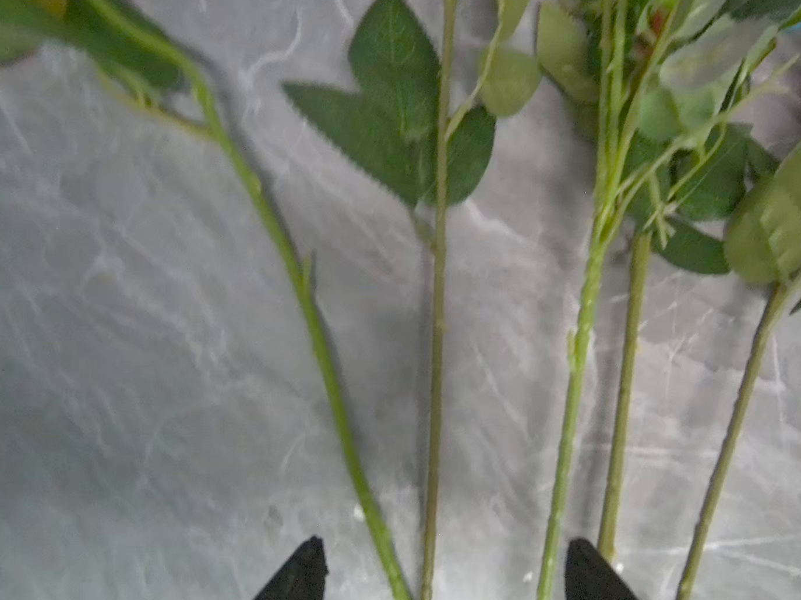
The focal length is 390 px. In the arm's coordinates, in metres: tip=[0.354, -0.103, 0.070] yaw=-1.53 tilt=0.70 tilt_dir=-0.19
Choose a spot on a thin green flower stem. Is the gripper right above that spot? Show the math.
Thin green flower stem: pixel (154, 41)
Going straight down, the gripper lands at: (417, 517)
Gap right in the image ≈ -0.100 m
Gap up in the image ≈ 0.159 m
Image right, in the arm's axes = (cos(yaw), sin(yaw)) = (cos(-1.53), sin(-1.53)) = (0.041, -0.999)
Image up, in the arm's axes = (-sin(yaw), cos(yaw)) = (0.999, 0.041)
Move = gap right * image right + gap up * image up = -0.100 * (0.041, -0.999) + 0.159 * (0.999, 0.041) = (0.155, 0.106) m
Goal = tip + move = (0.354, -0.103) + (0.155, 0.106) = (0.509, 0.003) m
Distance to move = sqrt(0.155^2 + 0.106^2) = 0.188 m
Lined up (within 0.02 m)? 0.188 >= 0.02, so no
